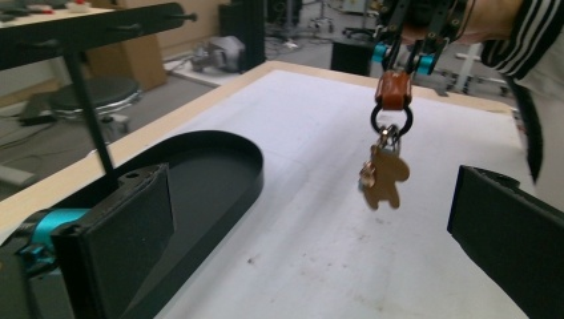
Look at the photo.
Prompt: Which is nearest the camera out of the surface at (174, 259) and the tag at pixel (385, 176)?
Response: tag at pixel (385, 176)

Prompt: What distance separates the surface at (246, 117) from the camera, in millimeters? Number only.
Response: 521

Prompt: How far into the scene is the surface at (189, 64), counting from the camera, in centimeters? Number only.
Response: 259.1

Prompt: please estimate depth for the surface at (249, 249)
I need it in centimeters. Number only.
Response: 28.7

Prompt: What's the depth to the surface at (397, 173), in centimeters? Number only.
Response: 20.3

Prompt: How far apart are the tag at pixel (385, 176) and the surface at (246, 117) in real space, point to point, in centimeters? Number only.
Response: 35.3

